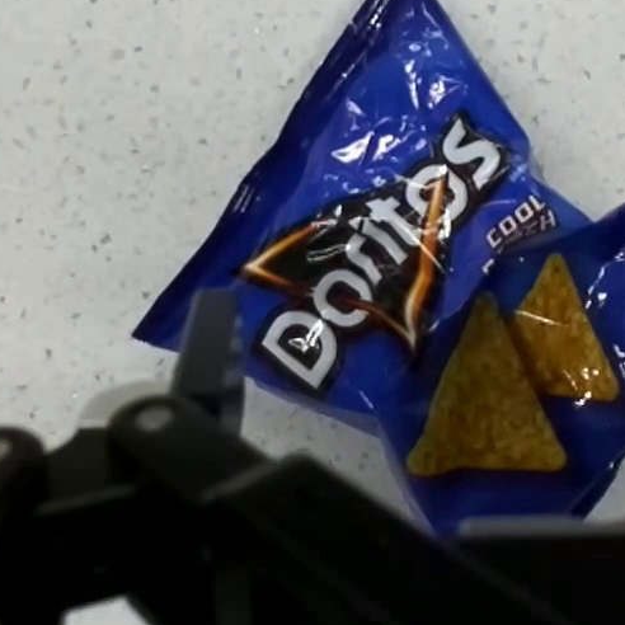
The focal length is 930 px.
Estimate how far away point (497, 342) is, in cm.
24.1
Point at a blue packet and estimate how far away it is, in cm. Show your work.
Position in the image: (394, 191)
Edges: (280, 390), (492, 88)
Span in pixels = √((492 - 280)² + (390 - 88)²) = 369 px
Physical span ≈ 9.9 cm
Distance = focal length × physical span / span in pixels = 930 × 9.9 / 369 = 25.0 cm
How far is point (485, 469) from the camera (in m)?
0.24
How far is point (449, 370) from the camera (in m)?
0.24
